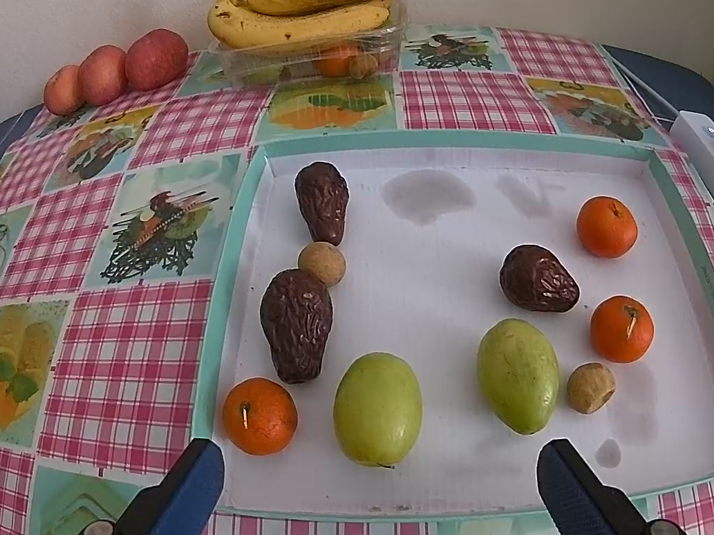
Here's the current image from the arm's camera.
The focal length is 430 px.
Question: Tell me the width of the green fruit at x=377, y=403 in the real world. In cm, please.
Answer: about 3.8 cm

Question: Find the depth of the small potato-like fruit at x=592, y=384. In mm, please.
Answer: about 187 mm

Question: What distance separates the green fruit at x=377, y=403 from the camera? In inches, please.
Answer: about 6.9 in

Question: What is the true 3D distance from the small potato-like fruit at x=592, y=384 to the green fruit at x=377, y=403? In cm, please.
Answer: about 10.5 cm

